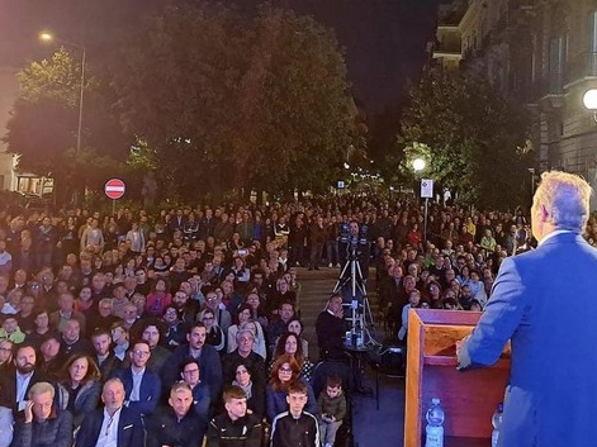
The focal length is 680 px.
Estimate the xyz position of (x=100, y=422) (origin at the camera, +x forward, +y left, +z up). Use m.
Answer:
(6.11, 1.68, -1.70)

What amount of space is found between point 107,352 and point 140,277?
140 inches

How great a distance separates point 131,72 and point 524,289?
23871 millimetres

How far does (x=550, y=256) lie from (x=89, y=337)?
830 cm

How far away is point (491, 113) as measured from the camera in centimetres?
2673

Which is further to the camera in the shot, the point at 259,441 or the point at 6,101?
the point at 6,101

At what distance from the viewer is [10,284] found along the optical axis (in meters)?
12.7

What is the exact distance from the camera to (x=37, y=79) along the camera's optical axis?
1644 inches

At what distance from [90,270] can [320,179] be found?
17699 mm

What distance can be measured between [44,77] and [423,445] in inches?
1659

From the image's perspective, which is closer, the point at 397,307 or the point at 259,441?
the point at 259,441

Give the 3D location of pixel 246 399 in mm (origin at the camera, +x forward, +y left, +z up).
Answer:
(6387, 467, -1614)

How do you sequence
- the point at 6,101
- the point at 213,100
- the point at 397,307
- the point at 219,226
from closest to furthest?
the point at 397,307 → the point at 219,226 → the point at 213,100 → the point at 6,101

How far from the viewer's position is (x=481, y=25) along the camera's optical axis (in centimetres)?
4434

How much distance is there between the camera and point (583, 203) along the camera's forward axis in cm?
256

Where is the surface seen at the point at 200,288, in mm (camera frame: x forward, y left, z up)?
(11376, 1570, -1048)

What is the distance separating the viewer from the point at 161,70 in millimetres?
23978

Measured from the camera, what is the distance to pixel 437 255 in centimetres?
1390

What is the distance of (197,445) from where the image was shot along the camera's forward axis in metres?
6.08

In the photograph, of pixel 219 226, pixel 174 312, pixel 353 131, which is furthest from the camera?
pixel 353 131

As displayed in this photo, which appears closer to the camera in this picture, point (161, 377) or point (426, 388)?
point (426, 388)

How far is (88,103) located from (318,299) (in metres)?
25.9

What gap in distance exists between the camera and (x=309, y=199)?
111 feet
